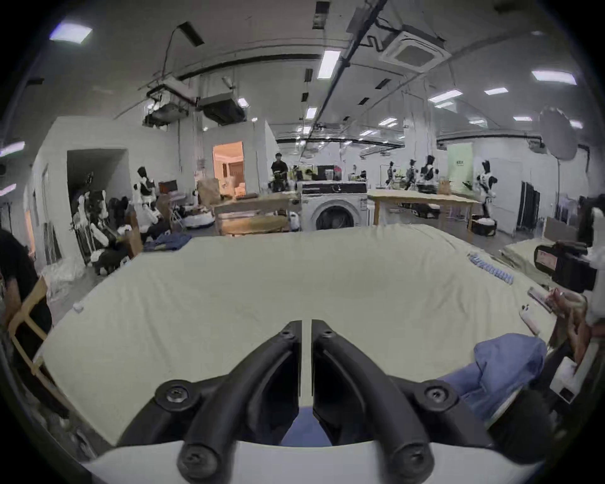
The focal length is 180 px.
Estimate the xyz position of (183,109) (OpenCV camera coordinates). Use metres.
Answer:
(-3.659, -4.100, 3.681)

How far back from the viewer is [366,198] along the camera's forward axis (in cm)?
148.1

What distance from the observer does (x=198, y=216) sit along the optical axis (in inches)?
135.04

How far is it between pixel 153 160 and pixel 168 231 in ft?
8.900

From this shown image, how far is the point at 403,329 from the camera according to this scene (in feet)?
1.128

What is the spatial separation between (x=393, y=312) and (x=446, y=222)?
435.1 centimetres

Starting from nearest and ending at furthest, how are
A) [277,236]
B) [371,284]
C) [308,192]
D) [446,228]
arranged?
1. [371,284]
2. [277,236]
3. [308,192]
4. [446,228]

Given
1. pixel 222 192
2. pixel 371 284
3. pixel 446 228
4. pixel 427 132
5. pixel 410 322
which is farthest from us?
pixel 427 132

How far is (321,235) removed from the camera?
3.315 feet

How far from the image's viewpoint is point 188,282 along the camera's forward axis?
0.544 meters

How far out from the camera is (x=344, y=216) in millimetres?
1561

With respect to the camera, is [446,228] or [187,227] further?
[187,227]

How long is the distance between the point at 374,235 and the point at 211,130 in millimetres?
6703

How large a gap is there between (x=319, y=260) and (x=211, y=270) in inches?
16.81

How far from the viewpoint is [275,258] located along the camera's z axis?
74.2cm

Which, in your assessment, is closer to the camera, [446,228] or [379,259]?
[379,259]

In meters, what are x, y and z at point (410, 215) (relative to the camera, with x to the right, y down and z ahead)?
(2.770, -0.697, 4.082)

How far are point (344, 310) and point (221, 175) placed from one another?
6.703 metres

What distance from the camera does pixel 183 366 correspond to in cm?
24.9

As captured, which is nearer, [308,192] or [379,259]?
[379,259]

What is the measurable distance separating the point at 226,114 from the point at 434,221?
251.20 inches

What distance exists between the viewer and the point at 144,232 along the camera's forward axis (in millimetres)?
2576

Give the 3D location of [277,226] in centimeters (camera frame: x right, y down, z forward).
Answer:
(-25.3, -15.8, 175.7)
